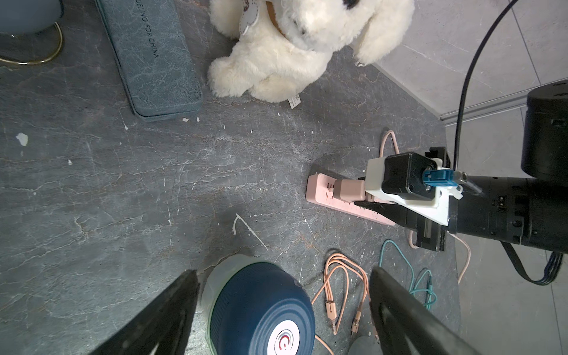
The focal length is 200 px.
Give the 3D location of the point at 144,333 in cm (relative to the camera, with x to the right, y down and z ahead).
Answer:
(-4.2, 4.7, 6.0)

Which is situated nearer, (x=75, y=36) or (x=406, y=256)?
(x=75, y=36)

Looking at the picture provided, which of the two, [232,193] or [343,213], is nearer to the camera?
[232,193]

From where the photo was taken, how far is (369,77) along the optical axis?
48.2 cm

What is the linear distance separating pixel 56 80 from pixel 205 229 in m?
0.19

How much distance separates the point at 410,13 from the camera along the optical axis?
0.592ft

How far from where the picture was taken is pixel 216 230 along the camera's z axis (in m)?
0.24

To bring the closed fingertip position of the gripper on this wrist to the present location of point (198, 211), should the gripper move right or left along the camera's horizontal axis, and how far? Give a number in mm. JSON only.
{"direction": "left", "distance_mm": 100}

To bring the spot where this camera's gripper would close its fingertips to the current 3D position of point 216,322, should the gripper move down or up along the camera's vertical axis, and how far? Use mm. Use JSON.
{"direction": "down", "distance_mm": 67}

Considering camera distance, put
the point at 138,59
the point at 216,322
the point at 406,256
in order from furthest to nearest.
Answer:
the point at 406,256, the point at 138,59, the point at 216,322

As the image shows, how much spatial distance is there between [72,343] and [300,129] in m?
0.34

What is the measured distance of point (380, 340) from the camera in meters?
0.08

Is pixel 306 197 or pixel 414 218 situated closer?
pixel 414 218

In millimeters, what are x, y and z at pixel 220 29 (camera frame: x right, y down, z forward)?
(-86, -181, 273)

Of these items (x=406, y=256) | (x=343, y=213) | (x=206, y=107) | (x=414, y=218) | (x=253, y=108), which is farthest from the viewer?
(x=406, y=256)

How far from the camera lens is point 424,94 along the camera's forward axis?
0.65m

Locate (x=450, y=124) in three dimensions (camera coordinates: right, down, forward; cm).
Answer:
(62.4, -15.7, 73.9)

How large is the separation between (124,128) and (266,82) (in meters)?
0.17

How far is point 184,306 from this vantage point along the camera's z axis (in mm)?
81

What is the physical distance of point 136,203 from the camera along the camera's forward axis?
205 mm

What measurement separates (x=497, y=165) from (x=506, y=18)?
436 millimetres

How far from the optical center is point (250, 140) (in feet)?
0.93

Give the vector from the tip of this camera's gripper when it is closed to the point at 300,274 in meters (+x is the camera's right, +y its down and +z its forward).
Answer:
(0.026, 0.100, 0.208)

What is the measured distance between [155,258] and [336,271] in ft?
0.90

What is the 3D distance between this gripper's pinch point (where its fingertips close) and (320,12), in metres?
0.17

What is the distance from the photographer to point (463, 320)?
615 millimetres

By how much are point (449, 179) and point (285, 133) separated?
214 mm
